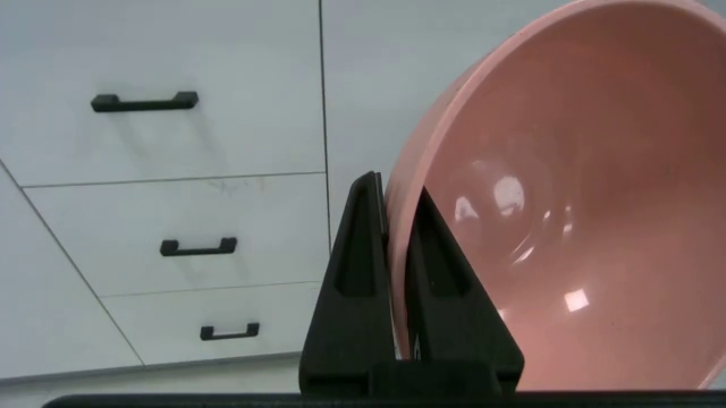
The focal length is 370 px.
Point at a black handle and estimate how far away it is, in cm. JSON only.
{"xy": [107, 102], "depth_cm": 39.0}
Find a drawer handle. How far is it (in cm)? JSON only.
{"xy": [208, 336], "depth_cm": 66.8}
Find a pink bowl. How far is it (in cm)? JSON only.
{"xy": [563, 153], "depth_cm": 15.5}
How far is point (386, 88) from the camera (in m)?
0.424
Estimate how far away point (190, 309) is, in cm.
64.0
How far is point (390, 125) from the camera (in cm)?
45.4
